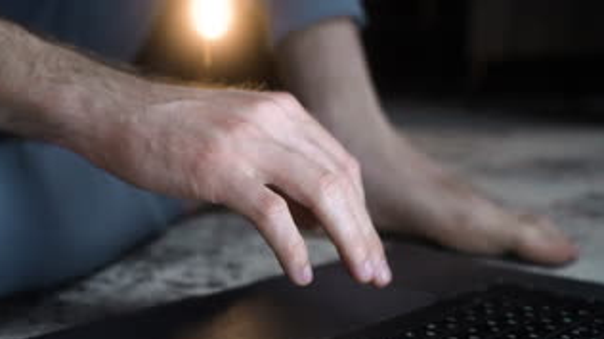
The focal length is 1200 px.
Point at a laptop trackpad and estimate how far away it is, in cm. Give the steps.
Pixel: (308, 315)
Opposite edges: (209, 330), (434, 295)
Apparent size = sqrt((434 - 209)**2 + (330 - 295)**2) = 228 px
Actual size ~ 12.0 cm
Depth = focal length * actual size / apparent size = 1200 * 12.0 / 228 = 63.2 cm
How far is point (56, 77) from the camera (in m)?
0.652
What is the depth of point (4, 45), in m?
0.661
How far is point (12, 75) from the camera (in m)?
0.654
